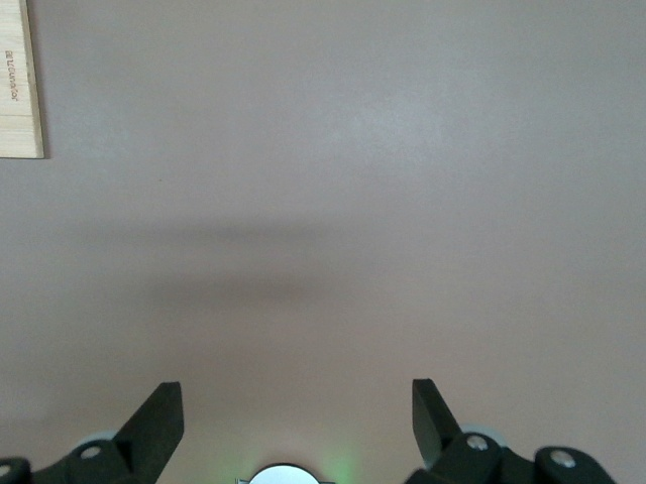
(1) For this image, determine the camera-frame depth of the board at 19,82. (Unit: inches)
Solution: 22.9 inches, roughly.
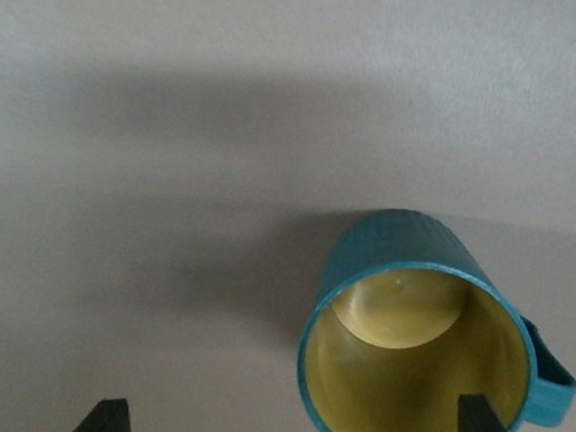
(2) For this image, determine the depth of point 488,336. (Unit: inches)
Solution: 9.1 inches, roughly.
